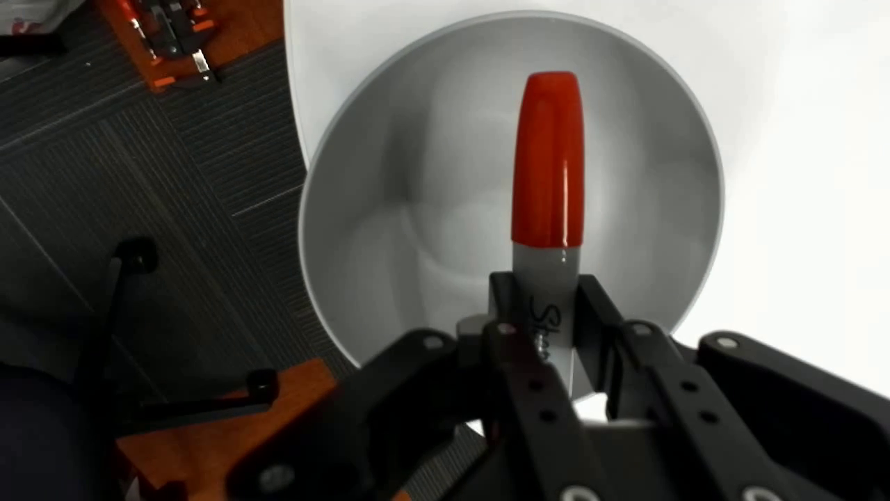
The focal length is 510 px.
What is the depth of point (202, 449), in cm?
122.6
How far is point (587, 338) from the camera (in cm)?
14.9
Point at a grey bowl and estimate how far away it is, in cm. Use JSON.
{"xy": [446, 229], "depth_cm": 27.0}
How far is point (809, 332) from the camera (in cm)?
33.4
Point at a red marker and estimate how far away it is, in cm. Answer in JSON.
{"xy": [548, 166], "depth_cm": 14.9}
